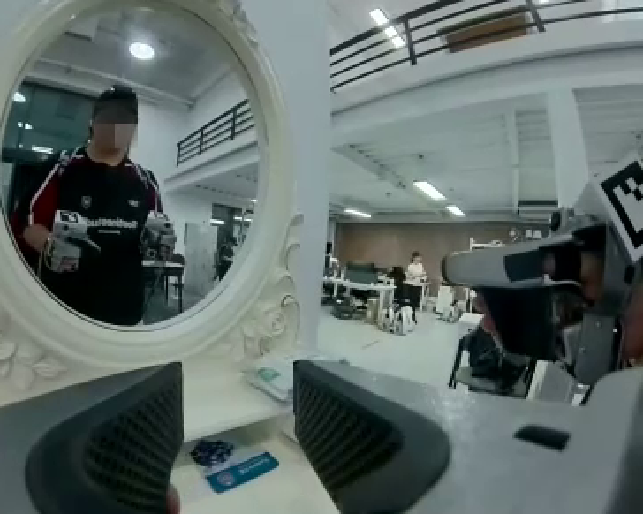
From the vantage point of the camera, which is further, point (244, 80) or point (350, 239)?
point (350, 239)

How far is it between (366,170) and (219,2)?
395.2cm

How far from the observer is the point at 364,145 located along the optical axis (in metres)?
3.53

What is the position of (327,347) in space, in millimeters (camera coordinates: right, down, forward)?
(108, 1151, 3438)

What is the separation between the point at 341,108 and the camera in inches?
108.36

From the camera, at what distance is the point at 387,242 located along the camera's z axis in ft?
20.25

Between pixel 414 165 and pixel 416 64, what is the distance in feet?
6.80

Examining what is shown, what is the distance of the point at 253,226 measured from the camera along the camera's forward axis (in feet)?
1.64

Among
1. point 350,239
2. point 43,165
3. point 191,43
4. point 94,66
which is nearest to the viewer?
point 43,165

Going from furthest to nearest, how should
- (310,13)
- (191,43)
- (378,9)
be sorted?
(378,9)
(310,13)
(191,43)

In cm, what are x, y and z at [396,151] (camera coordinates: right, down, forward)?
(108.6, -142.9, 364.4)

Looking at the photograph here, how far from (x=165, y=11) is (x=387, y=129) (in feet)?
9.22

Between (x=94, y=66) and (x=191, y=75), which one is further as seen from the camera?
(x=191, y=75)

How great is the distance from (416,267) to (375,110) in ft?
13.57

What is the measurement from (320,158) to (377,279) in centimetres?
530.9

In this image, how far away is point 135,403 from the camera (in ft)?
0.18

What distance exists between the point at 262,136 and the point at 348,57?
3215 millimetres

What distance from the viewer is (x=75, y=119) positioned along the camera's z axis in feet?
0.78

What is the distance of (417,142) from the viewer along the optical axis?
322.7 centimetres

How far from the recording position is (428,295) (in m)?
6.40

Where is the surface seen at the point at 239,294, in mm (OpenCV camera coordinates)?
(-139, 66, 445)

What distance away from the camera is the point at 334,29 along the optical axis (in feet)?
12.73

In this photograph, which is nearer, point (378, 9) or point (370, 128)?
point (370, 128)
